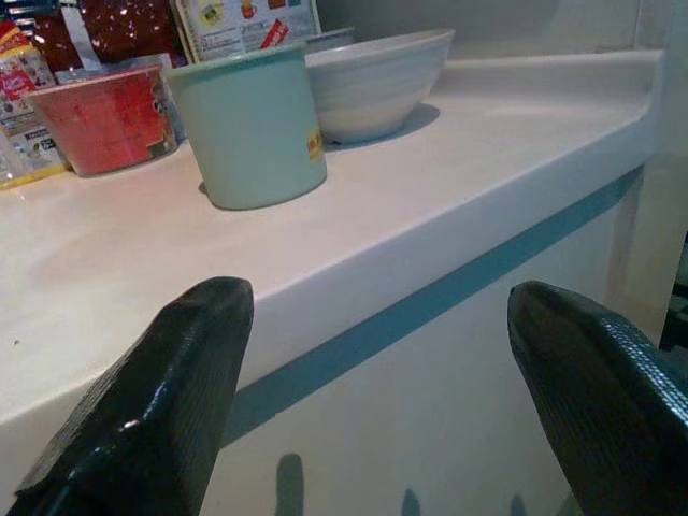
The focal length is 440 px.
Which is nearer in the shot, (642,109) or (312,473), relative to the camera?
(312,473)

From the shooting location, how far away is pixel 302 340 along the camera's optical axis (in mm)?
189

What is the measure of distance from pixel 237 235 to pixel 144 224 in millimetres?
84

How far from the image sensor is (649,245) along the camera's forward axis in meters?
0.372

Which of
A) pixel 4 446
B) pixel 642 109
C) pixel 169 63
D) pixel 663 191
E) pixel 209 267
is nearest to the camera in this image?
pixel 4 446

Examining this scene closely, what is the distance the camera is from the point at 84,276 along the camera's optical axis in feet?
0.718

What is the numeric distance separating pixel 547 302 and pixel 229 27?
0.493m

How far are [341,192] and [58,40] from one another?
0.421 meters

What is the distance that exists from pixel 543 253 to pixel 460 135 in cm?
10.2

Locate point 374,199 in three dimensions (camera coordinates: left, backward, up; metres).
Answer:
(-0.015, -0.241, 0.032)

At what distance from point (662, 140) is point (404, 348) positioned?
248mm

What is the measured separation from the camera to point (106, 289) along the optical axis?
202 mm

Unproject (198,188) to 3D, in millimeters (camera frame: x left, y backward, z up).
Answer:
(110, -321, 51)

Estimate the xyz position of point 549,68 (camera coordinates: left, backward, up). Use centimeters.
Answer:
(-15.6, -33.5, 14.7)

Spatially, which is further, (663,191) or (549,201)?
(663,191)

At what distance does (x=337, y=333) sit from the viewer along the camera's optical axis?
0.200 metres

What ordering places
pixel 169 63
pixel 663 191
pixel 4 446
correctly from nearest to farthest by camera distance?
pixel 4 446 → pixel 663 191 → pixel 169 63

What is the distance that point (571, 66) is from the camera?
0.321 metres

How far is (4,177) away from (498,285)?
508 millimetres

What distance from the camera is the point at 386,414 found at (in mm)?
265

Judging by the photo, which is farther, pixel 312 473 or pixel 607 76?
pixel 607 76

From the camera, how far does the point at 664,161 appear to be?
32.9cm

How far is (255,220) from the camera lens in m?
0.243
